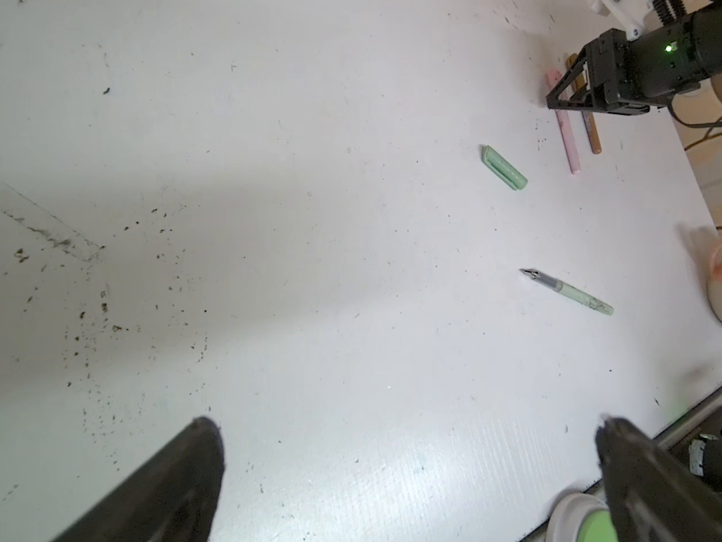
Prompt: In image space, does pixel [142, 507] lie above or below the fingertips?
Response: below

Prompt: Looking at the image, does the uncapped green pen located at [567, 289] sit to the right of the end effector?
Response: yes

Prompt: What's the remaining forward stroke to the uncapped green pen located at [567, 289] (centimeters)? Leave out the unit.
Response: 26.7

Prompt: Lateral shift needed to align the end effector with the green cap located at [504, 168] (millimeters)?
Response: right: 100

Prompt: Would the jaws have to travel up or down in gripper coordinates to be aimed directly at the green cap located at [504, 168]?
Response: down

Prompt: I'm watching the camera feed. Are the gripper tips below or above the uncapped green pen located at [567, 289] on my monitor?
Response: below

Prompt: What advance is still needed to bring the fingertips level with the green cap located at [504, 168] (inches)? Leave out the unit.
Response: 12.7

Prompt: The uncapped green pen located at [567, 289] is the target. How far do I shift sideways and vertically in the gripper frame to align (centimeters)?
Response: right: 16.5 / down: 15.3

